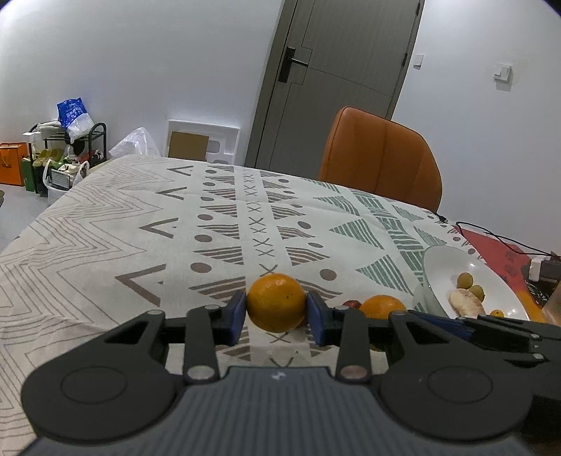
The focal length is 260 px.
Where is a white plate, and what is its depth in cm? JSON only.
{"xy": [445, 263], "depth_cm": 31.0}
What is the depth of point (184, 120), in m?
1.47
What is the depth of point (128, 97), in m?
1.31
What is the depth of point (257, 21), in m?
1.17
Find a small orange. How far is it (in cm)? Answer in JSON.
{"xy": [275, 303], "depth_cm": 13.1}
